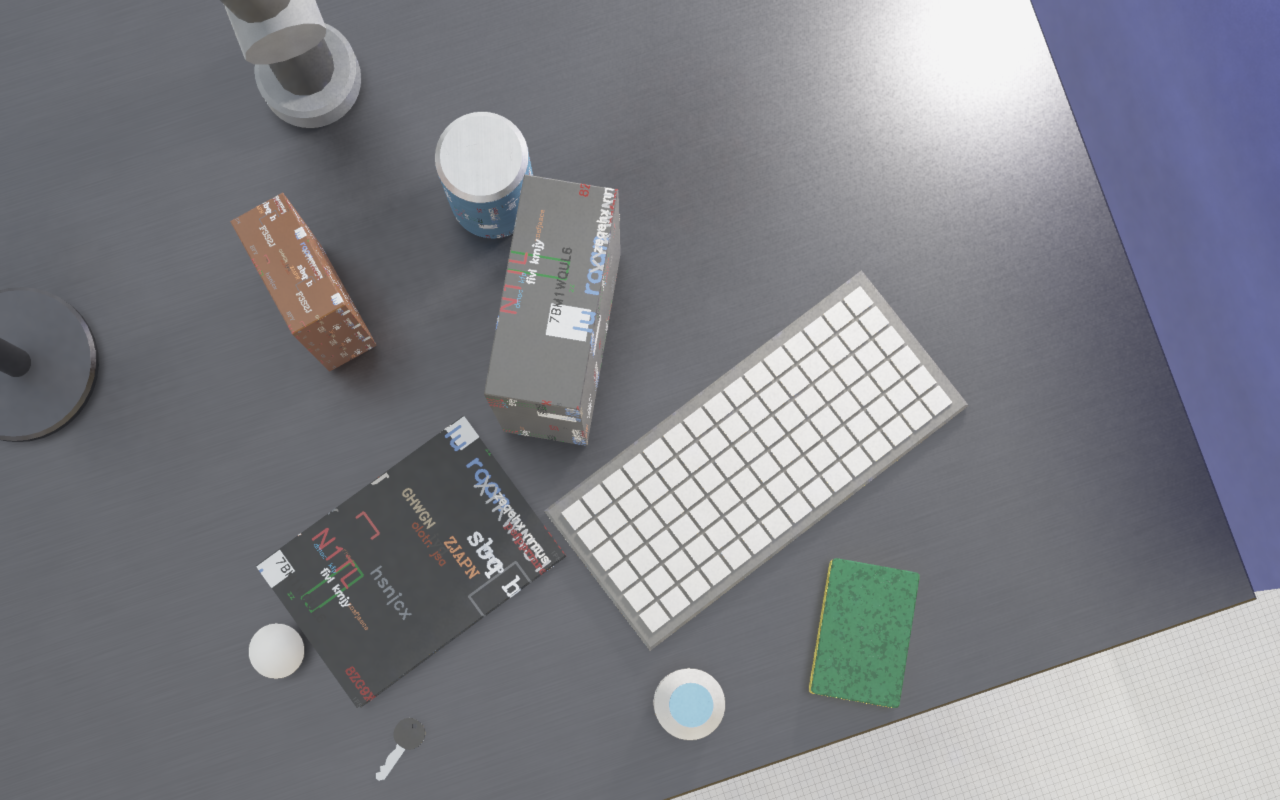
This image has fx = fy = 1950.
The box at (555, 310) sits 1.28 metres from the camera.
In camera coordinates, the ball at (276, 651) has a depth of 1.41 metres.
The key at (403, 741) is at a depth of 1.43 metres.
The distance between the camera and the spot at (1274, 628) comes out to 2.32 metres.
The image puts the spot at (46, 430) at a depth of 1.46 metres.
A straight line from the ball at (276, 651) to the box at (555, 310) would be 0.34 metres long.
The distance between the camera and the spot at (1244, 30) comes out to 1.35 metres.
